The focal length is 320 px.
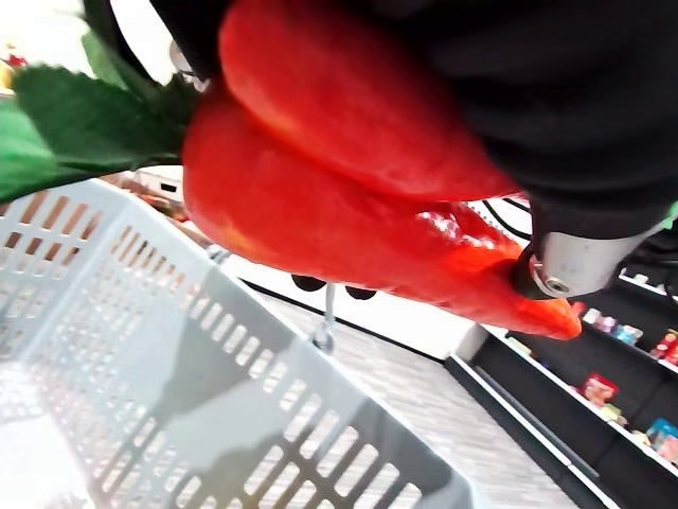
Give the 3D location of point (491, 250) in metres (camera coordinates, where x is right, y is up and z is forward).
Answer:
(0.045, 0.004, 0.101)

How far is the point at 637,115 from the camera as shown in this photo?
4.4 centimetres

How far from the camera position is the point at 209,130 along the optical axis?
63 millimetres

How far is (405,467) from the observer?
163 millimetres

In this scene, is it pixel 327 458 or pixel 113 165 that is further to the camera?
pixel 327 458

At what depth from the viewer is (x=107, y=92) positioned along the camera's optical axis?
0.06m

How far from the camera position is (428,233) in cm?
8.0

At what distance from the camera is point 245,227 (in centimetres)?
6.7

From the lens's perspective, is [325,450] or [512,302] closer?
[512,302]

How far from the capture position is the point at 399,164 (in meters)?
0.06

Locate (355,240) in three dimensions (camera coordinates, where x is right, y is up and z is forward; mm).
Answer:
(2, 5, 72)

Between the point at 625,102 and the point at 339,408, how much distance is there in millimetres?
179

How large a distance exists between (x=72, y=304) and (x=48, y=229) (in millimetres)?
67

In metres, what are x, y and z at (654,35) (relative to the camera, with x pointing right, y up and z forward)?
(0.036, 0.027, 0.037)

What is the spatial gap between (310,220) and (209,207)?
0.069ft

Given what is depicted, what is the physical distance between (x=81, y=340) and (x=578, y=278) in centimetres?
34.3

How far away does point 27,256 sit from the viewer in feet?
0.82

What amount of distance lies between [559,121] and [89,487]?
1.107 feet

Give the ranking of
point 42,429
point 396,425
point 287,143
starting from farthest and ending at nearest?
point 42,429, point 396,425, point 287,143

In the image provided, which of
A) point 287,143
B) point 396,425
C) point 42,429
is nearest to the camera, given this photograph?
point 287,143

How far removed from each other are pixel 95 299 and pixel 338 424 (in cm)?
23.5

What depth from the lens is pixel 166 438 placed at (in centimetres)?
21.9

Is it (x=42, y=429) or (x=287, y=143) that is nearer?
(x=287, y=143)
